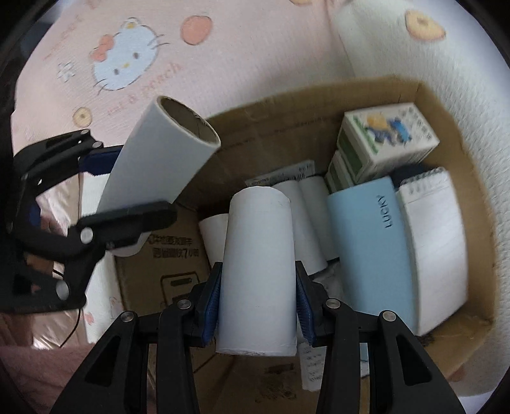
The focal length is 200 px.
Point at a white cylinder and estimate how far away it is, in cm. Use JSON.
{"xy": [257, 296], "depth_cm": 8.8}
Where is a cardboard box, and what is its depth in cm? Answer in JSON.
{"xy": [378, 140], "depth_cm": 12.3}
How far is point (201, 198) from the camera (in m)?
0.226
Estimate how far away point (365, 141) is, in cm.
12.7
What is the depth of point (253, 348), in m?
0.074
